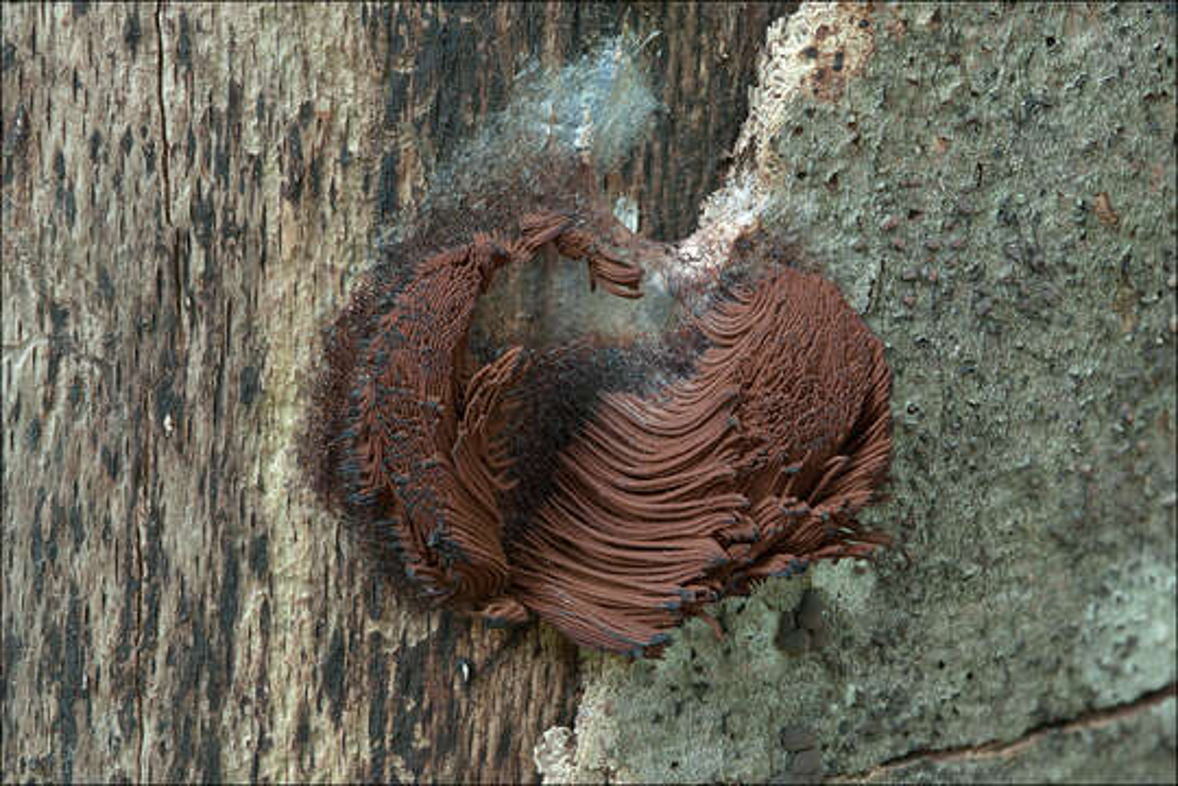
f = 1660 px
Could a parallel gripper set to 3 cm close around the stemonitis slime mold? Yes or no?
no

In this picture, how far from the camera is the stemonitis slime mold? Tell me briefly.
Looks like 15.3 cm.

